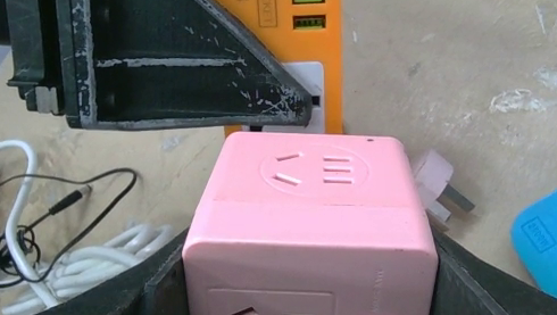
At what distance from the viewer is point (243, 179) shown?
132mm

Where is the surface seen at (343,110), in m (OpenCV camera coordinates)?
(0.041, -0.029, 0.307)

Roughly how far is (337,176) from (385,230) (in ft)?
0.085

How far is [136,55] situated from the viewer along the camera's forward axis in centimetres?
17.7

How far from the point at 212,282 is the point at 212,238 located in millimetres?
11

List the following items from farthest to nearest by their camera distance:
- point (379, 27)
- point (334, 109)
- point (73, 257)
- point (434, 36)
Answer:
point (73, 257) > point (379, 27) > point (434, 36) > point (334, 109)

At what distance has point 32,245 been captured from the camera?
406 millimetres

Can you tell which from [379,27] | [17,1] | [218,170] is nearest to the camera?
[218,170]

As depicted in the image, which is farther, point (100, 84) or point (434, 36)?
point (434, 36)

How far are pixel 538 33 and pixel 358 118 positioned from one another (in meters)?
0.111

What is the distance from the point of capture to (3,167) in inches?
19.60

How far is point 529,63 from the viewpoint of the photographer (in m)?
0.253

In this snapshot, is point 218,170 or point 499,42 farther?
point 499,42

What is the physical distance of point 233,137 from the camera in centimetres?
15.3

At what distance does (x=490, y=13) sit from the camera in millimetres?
276

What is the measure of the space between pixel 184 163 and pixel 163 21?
0.201 metres

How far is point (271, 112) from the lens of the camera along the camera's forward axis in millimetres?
189

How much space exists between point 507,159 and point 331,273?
0.560ft

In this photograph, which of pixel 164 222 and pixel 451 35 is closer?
pixel 451 35

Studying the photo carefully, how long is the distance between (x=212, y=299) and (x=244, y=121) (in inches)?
3.43

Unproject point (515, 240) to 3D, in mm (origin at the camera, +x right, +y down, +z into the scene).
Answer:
(106, 37, 213)

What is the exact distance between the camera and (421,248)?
0.356 feet

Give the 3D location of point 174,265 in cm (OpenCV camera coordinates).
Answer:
(-2.2, 2.3, 11.0)
